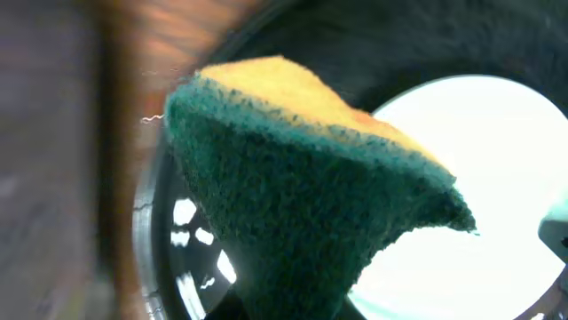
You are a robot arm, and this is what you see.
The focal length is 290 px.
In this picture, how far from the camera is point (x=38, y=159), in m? 0.177 m from the camera.
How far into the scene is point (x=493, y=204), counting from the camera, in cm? Looks like 20.9 cm.
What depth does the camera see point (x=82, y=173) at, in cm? Depth: 18.1 cm.
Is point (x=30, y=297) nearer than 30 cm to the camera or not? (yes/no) Yes.
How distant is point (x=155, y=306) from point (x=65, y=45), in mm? The distance is about 175 mm.
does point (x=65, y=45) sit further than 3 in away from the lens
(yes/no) Yes.
